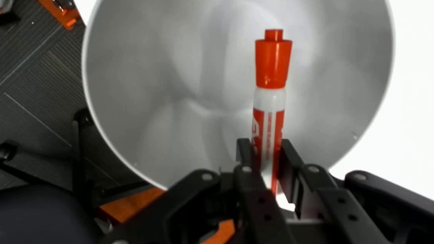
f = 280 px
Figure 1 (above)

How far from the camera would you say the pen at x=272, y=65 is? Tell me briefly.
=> 132mm or so.
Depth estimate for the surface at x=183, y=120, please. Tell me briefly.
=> Close to 216mm.
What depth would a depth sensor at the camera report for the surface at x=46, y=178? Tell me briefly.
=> 1197mm.
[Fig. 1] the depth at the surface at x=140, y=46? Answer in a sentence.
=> Its depth is about 174mm.
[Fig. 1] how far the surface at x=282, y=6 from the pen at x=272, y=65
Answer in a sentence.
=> My estimate is 79mm.
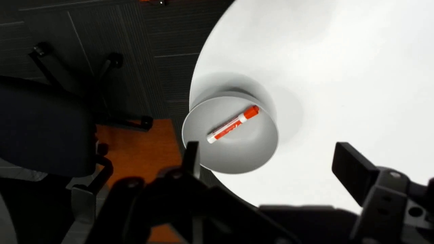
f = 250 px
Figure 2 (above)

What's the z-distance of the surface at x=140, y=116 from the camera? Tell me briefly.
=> 1414mm or so.
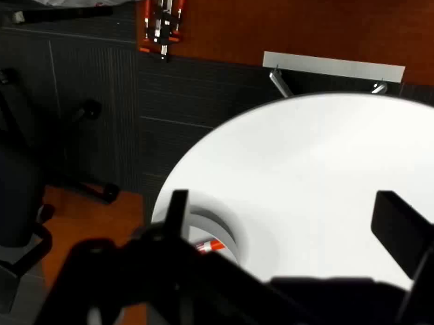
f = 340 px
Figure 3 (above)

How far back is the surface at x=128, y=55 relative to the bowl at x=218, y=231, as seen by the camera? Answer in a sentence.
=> My estimate is 739mm.
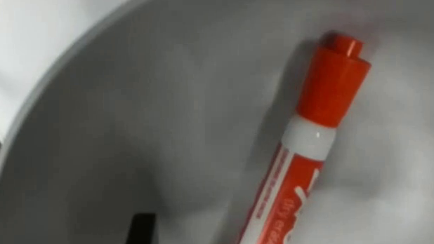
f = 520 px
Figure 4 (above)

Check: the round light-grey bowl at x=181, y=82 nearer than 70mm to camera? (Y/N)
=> N
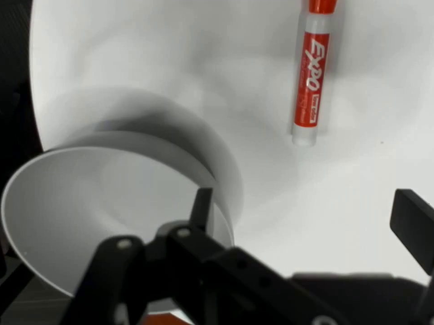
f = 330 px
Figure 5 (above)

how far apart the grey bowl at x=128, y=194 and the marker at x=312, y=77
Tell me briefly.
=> Looks like 188mm.
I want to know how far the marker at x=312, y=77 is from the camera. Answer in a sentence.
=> It's 219mm away.
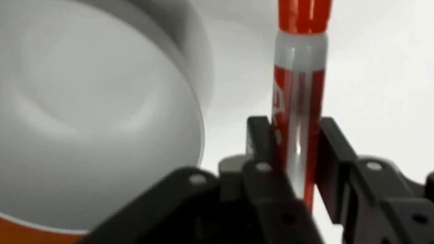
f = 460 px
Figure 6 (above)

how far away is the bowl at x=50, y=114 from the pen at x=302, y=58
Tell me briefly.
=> roughly 235mm
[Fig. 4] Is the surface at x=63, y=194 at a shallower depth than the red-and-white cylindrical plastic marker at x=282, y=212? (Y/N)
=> Y
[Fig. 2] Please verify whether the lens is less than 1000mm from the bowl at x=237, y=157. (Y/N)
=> Y
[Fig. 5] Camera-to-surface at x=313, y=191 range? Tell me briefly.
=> 289mm, roughly.
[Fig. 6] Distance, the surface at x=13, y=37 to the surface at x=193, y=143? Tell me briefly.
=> Around 131mm.
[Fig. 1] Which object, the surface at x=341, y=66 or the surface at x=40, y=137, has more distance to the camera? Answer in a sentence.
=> The surface at x=40, y=137 is the more distant one.
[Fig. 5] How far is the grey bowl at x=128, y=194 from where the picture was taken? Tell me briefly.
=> 305mm, roughly.
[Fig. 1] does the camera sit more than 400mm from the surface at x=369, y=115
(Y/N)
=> N
